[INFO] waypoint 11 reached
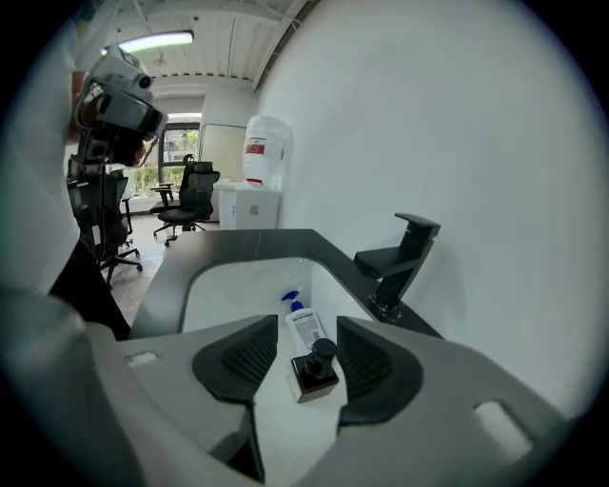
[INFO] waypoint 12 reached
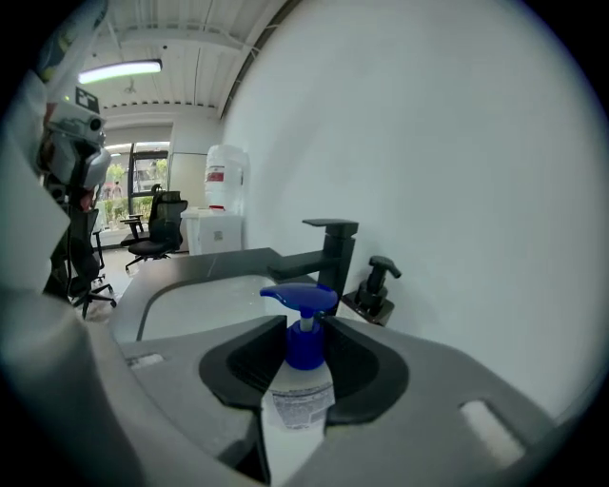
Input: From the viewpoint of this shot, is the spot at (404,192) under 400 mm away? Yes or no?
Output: yes
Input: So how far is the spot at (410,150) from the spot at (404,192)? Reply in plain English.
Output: Best guess: 77 mm.
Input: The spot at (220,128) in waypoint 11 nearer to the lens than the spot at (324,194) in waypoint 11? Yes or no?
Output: no
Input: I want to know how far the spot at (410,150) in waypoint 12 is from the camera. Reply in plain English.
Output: Depth: 190 mm.
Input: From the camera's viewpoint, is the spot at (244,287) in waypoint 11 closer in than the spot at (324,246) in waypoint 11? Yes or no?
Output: yes
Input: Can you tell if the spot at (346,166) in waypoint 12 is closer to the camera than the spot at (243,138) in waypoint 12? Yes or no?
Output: yes
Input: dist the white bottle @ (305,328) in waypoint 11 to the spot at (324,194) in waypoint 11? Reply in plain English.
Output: Roughly 459 mm.
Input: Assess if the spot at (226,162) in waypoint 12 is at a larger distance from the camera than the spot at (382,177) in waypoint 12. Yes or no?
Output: yes
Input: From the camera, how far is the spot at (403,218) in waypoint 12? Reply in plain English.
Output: Approximately 219 mm.
